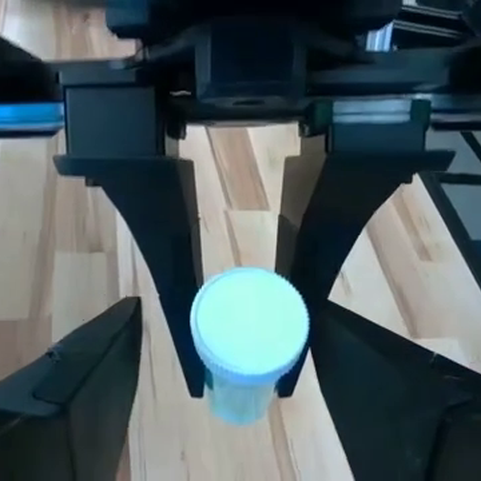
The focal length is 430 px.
finger alignment to the white cap seen at (x=249, y=309):
Right: 0.1 in / up: 0.4 in.
